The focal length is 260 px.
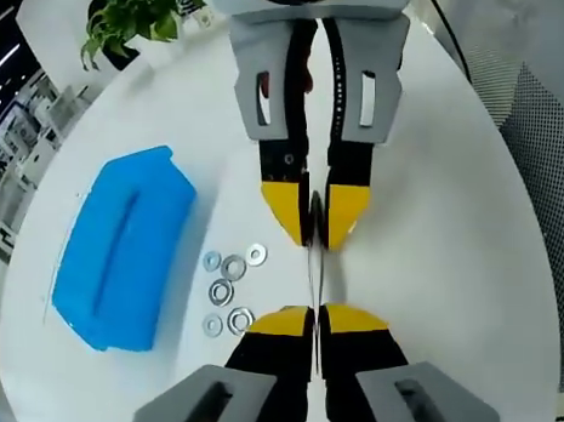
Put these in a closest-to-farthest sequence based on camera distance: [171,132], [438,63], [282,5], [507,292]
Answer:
[282,5]
[507,292]
[438,63]
[171,132]

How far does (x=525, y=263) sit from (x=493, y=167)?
0.075 metres

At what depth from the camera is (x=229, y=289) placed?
166 millimetres

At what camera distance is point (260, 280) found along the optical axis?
0.163 m

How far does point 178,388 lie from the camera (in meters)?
0.051

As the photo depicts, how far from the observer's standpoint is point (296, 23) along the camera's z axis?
0.300 ft

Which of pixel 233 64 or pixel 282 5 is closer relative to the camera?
pixel 282 5

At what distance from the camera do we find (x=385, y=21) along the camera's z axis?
80 millimetres

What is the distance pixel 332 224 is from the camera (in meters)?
0.137

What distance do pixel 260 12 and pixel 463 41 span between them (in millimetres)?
315

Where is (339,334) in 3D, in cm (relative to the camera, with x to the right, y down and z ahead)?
(1.9, 4.5, 8.3)

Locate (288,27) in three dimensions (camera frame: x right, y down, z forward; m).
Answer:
(0.000, -0.080, 0.092)

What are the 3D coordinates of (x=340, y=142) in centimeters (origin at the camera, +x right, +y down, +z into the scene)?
(2.7, -3.2, 11.4)

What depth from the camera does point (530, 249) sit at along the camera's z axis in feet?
0.329

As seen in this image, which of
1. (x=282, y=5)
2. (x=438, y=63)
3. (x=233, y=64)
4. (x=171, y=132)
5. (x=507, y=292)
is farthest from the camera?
(x=233, y=64)

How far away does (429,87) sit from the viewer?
0.644 ft

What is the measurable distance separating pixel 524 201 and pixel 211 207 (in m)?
0.242

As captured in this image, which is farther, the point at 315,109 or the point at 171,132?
the point at 171,132

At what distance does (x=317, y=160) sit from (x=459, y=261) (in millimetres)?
128

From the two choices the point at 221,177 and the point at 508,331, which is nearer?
the point at 508,331

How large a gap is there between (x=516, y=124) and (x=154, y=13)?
27.97 inches

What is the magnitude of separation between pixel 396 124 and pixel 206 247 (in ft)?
0.598

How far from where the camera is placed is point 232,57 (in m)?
0.395
